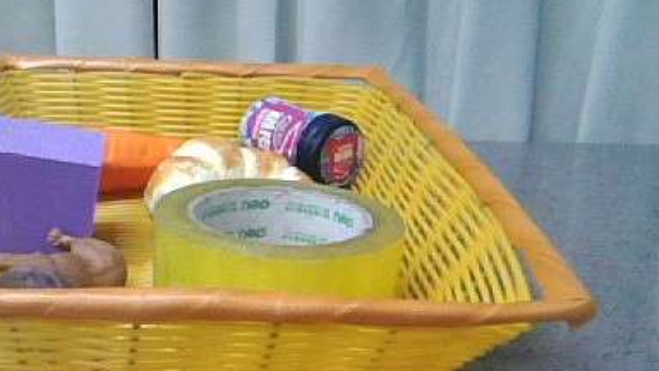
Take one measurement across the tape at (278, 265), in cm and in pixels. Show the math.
True size ≈ 10.2 cm
Edge pixels: (156, 228), (402, 243)
Size in pixels = √((402 − 156)² + (243 − 228)²) = 246 px
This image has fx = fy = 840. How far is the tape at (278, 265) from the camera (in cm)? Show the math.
Depth = focal length × true size / size in pixels = 840 × 10.2 / 246 = 34.8 cm
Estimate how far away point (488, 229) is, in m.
0.36
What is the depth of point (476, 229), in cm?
36.9
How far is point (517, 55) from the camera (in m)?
0.74
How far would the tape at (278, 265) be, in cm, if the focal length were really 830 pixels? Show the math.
Depth = focal length × true size / size in pixels = 830 × 10.2 / 246 = 34.4 cm
